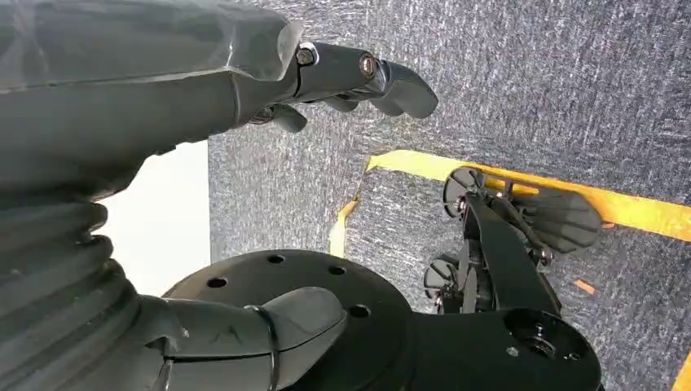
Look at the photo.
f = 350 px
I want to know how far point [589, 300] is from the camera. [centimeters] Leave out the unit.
49.2

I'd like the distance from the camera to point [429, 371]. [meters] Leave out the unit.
0.171

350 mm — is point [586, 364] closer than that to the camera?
Yes.

